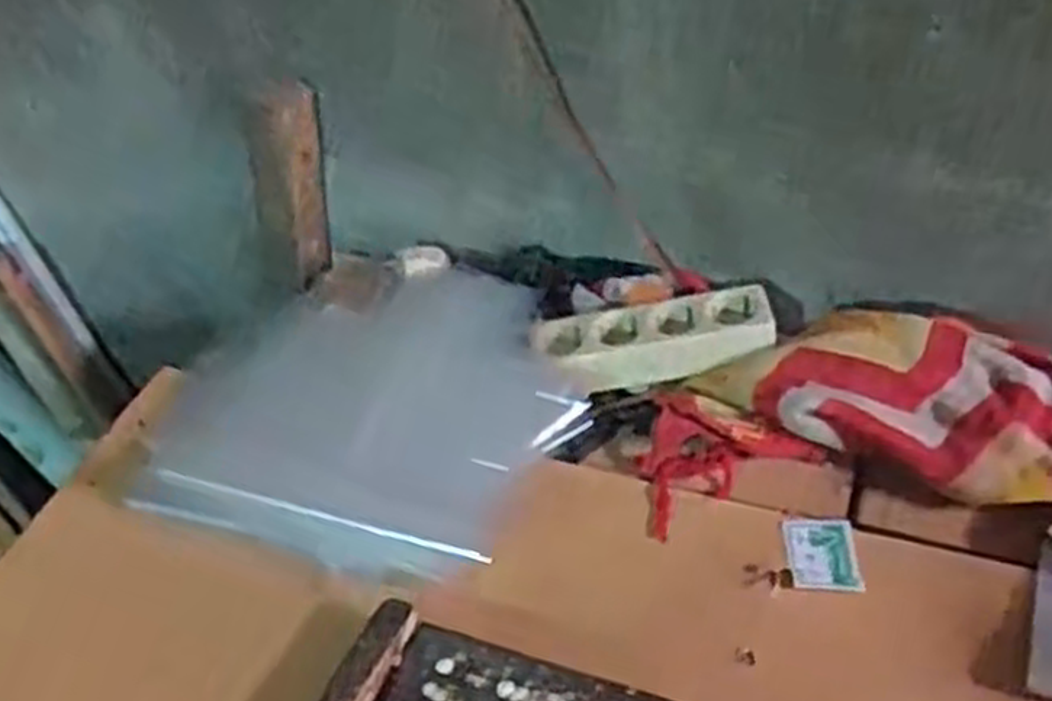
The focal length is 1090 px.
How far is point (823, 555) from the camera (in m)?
0.730
